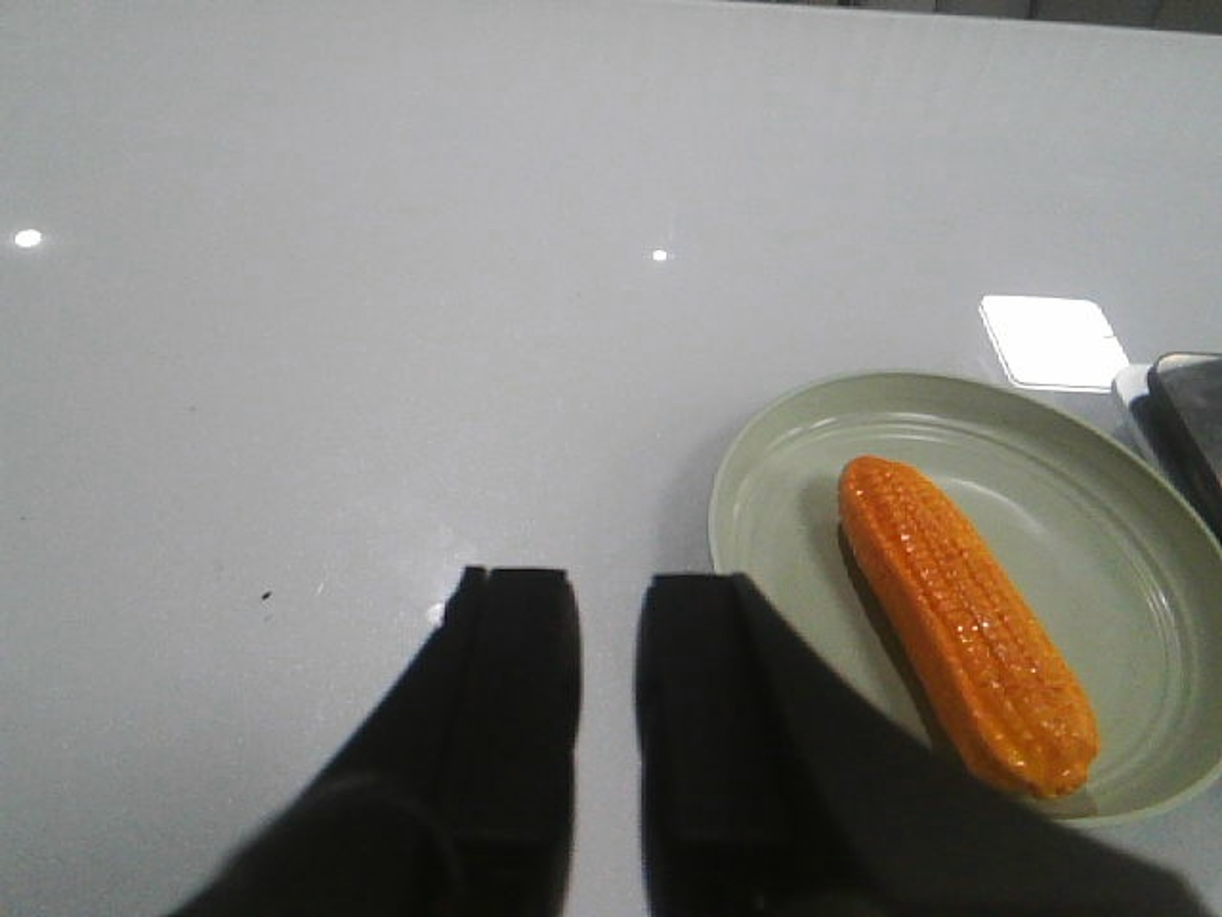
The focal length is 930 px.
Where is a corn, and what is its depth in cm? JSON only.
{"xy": [1007, 702], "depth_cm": 29.5}
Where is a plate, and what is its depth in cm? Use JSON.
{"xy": [1110, 554], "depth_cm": 38.1}
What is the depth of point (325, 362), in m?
0.430
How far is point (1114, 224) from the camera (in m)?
0.562
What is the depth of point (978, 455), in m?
0.410
